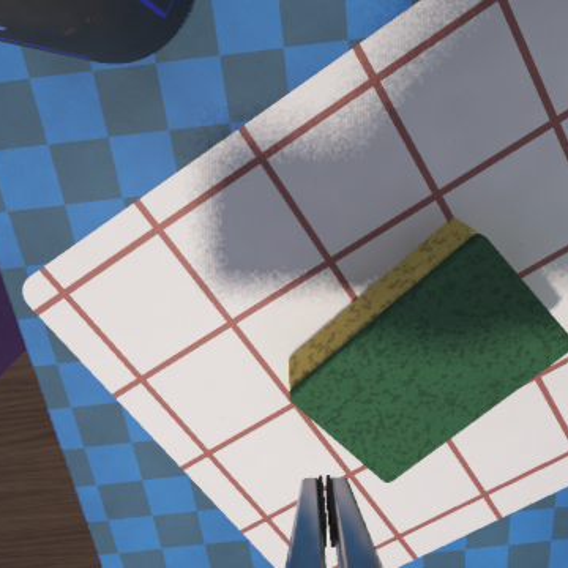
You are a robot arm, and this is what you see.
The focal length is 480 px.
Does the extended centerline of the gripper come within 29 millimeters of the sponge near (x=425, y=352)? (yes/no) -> No
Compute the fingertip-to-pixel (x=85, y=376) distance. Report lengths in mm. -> 151
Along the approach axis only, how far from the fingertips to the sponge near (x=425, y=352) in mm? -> 70
